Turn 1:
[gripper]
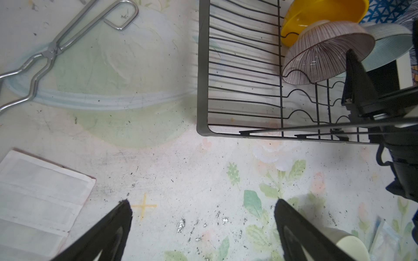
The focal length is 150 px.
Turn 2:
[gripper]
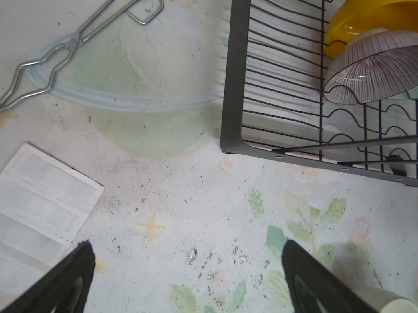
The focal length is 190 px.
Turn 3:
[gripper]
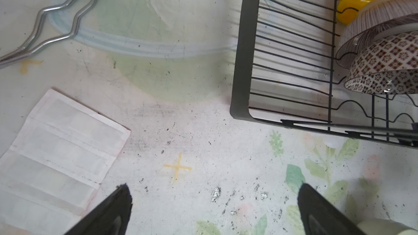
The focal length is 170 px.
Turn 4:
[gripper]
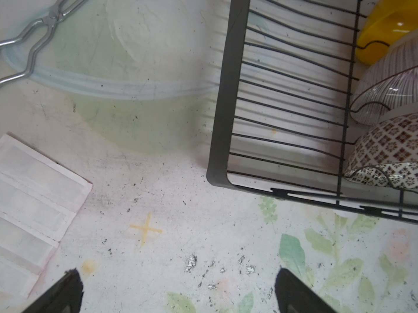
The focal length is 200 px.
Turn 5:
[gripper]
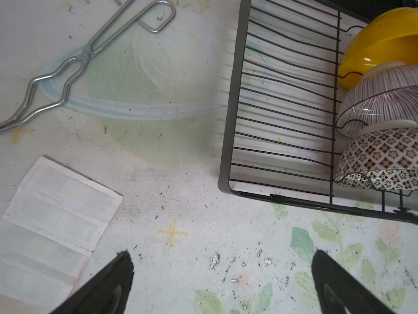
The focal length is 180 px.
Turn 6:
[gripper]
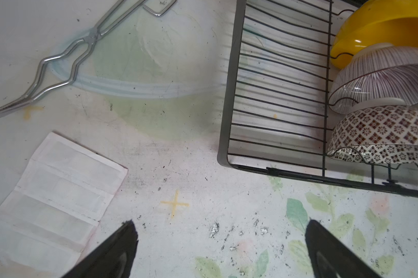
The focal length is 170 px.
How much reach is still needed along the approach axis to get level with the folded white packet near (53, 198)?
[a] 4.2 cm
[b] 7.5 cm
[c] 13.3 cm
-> [b] 7.5 cm
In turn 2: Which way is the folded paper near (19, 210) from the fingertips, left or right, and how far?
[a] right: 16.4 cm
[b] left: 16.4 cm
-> [b] left: 16.4 cm
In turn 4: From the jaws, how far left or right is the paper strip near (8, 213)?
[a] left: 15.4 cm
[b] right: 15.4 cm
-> [a] left: 15.4 cm
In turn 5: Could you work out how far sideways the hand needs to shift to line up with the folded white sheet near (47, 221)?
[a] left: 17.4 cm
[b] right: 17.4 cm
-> [a] left: 17.4 cm
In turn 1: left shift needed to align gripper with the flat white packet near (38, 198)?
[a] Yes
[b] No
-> [a] Yes
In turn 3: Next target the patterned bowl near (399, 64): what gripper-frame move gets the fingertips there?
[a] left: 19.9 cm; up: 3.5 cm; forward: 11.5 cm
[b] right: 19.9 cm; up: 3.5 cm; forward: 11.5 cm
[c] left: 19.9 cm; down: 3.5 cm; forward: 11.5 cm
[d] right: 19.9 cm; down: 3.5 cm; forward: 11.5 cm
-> [b] right: 19.9 cm; up: 3.5 cm; forward: 11.5 cm
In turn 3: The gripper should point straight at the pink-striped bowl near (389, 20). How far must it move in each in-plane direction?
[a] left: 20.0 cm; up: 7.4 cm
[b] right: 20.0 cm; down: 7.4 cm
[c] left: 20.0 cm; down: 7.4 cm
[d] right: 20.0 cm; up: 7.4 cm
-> [d] right: 20.0 cm; up: 7.4 cm
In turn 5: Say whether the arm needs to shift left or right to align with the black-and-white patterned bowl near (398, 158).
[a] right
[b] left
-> [a] right
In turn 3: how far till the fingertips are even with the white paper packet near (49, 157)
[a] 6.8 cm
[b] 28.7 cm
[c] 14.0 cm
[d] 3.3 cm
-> [a] 6.8 cm
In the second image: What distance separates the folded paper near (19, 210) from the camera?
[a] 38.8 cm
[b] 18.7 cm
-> [b] 18.7 cm
